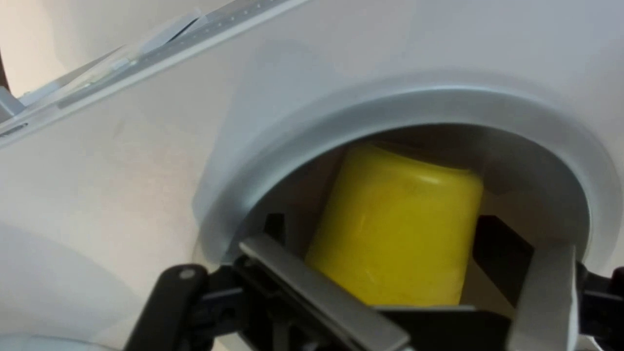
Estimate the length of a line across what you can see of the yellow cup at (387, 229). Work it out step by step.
Real size ≈ 6.0 cm
Opposite edges: (323, 213), (471, 251)
Size in the image = √((471 - 323)² + (251 - 213)²) = 153 px
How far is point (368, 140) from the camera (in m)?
0.135
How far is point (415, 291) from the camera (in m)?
0.135
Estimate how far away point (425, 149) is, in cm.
13.1
